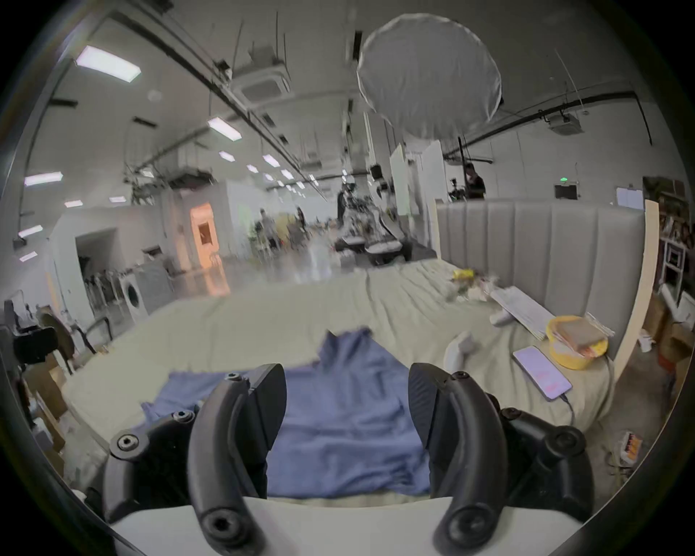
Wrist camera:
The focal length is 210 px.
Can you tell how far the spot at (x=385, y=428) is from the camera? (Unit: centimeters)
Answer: Roughly 27.0 centimeters
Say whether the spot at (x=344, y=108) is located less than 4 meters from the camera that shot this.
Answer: No
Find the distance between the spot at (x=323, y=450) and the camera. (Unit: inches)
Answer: Roughly 9.6 inches
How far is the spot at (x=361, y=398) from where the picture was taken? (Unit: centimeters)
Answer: Roughly 35.1 centimeters
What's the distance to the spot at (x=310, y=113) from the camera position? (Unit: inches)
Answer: Roughly 224.0 inches
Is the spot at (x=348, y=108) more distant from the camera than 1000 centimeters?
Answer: No
